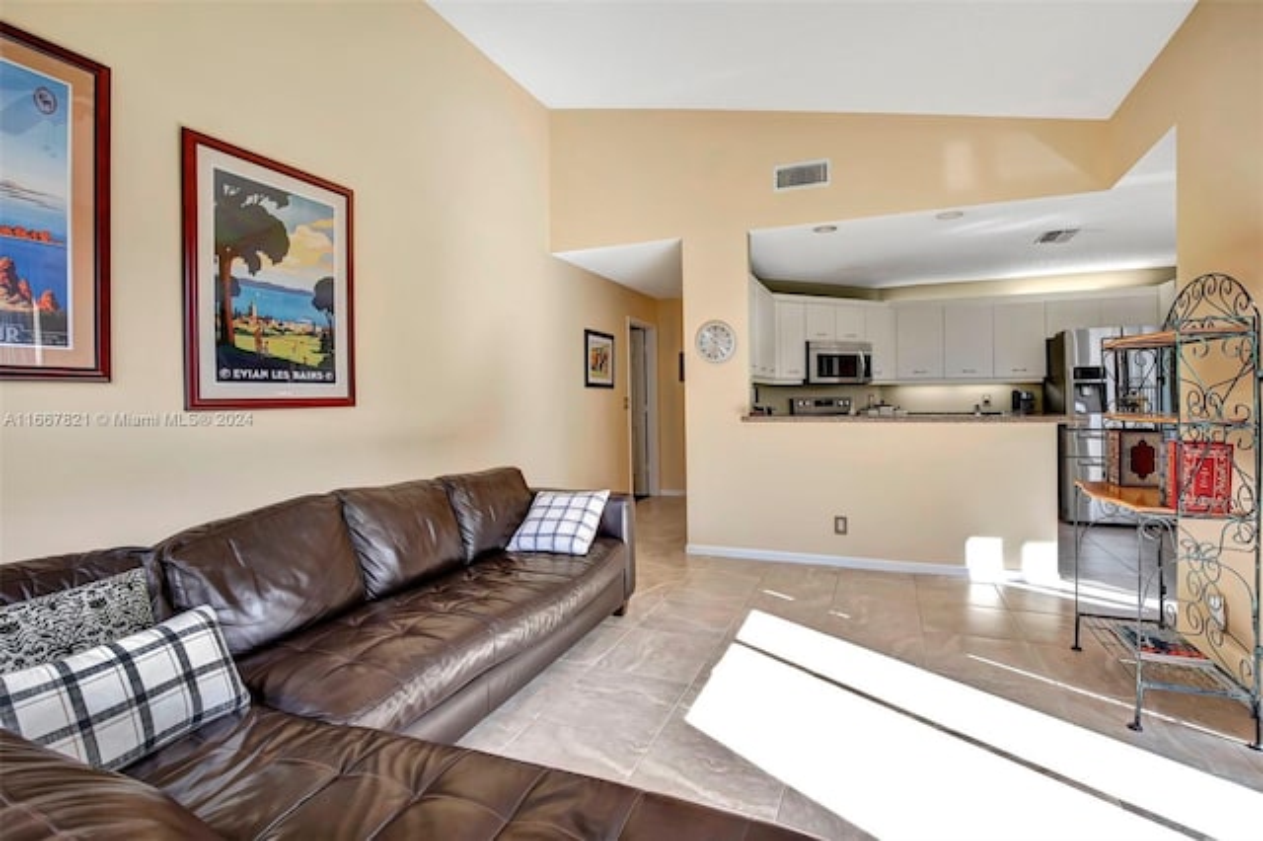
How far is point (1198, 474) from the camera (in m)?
1.981
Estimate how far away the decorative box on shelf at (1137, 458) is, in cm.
245.3
